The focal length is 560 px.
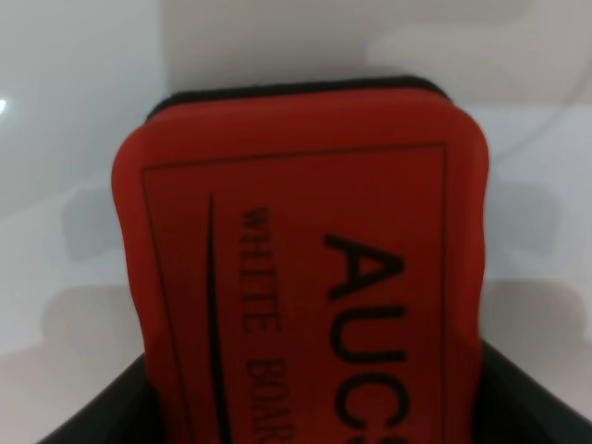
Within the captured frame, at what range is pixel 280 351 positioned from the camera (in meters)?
0.086

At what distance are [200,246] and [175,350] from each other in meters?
0.018

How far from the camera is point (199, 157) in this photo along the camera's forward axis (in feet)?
0.253

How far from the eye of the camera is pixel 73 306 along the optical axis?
107mm

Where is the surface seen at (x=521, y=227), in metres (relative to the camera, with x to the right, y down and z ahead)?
(0.040, 0.002, 0.100)

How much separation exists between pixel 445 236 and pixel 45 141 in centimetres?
6.6

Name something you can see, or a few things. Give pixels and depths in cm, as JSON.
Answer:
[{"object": "eraser", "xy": [305, 268], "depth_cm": 8.2}]

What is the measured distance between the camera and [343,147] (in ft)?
0.252

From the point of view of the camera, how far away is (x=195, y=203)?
0.079 m

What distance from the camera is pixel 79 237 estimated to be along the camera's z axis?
0.101 metres

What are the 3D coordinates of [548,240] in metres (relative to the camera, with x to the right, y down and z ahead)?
(0.045, 0.004, 0.101)

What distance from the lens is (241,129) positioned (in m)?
0.077

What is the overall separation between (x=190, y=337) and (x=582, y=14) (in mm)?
77

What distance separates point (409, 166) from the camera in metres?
0.078

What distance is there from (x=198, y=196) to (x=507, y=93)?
5.2 cm
